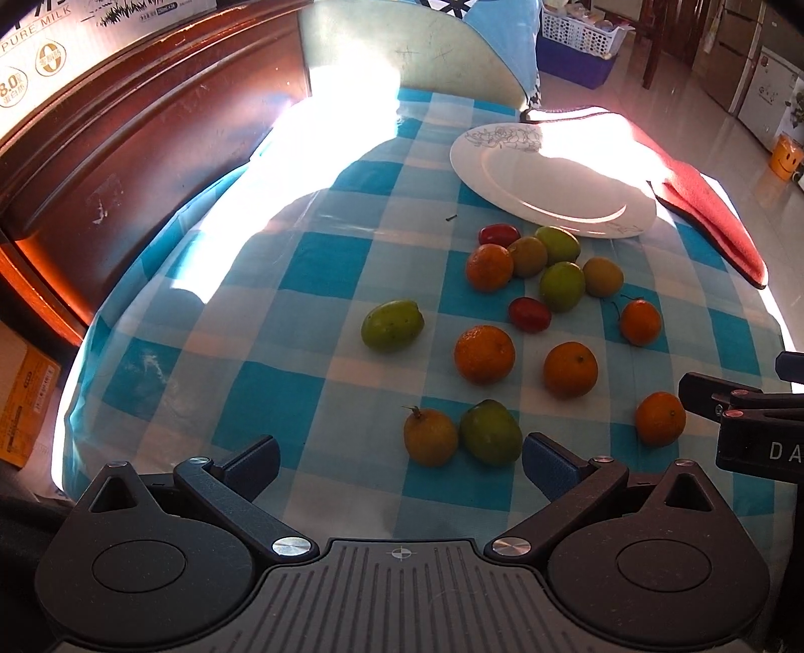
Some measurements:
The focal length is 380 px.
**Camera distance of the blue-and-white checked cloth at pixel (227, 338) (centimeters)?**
Somewhere near 23.5 cm.

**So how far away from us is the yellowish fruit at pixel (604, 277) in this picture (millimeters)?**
Around 231 mm.

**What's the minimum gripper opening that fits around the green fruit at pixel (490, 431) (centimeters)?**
That'd be about 2.8 cm.

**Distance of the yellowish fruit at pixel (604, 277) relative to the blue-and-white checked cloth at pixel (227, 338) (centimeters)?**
Roughly 26.2 cm.

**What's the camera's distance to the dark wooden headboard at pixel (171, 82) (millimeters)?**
That's 213 mm.

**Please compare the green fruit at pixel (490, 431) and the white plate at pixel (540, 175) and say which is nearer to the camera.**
The green fruit is closest.

